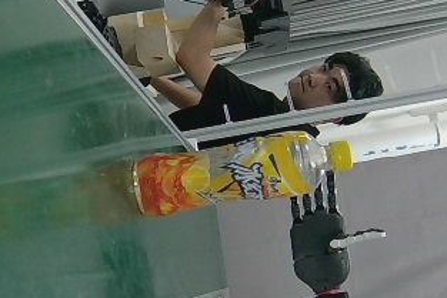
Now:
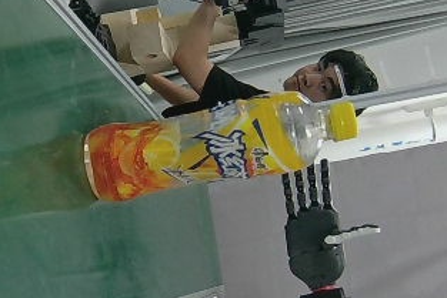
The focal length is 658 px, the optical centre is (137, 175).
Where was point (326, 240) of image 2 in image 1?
[331, 244]
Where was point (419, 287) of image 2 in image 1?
[423, 291]
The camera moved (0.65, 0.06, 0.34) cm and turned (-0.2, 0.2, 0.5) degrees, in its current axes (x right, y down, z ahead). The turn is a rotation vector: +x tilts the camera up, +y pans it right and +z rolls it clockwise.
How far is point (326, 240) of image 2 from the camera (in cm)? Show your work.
In image 1: (331, 244)
Lens distortion: small
With the camera's turn undone = (331, 244) rotated by (0.2, -0.2, -0.5) degrees = (329, 240)
Parallax in x = 329 − 326 = 3 px, too small to triangulate
Estimated depth ≈ 138.2 cm
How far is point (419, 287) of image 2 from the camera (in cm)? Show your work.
In image 1: (423, 291)
Lens distortion: small
With the camera's turn undone = (423, 291) rotated by (0.2, -0.2, -0.5) degrees = (421, 286)
Parallax in x = 421 − 419 = 2 px, too small to triangulate
Estimated depth ≈ 164.8 cm
